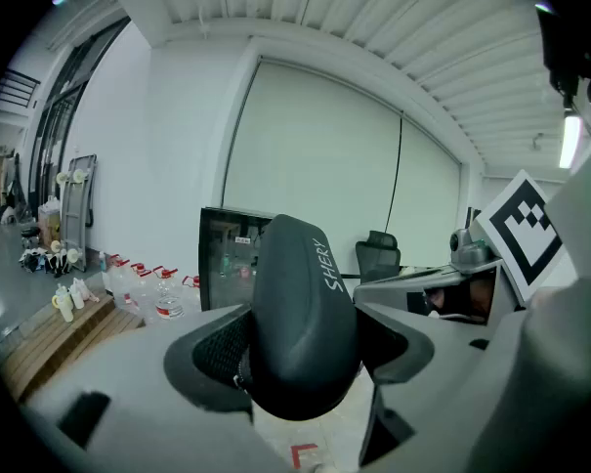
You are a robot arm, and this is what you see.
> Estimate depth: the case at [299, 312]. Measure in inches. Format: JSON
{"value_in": 3.2}
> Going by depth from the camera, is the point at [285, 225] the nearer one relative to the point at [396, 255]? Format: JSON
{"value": true}
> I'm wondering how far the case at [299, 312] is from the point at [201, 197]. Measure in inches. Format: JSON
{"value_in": 46.9}
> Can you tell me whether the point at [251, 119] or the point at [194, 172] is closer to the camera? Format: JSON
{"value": "point at [194, 172]"}
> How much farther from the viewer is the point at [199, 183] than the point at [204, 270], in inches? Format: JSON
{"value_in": 15.0}
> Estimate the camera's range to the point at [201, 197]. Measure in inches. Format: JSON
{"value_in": 38.7}
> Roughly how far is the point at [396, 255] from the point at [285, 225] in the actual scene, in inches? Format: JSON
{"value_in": 63.2}
